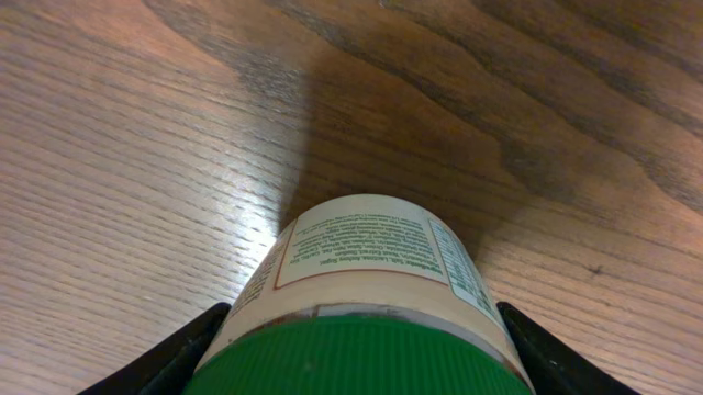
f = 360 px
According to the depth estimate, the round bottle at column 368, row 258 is 74 millimetres from the camera.
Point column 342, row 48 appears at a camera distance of 97 millimetres.
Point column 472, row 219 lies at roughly 112 millimetres from the camera.
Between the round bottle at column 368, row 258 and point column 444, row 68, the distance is 58 millimetres.
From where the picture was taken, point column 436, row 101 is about 101 millimetres away.
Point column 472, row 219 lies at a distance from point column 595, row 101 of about 47 millimetres.
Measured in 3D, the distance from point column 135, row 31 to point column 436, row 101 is 86 millimetres.
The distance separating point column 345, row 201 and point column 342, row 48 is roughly 42 millimetres.
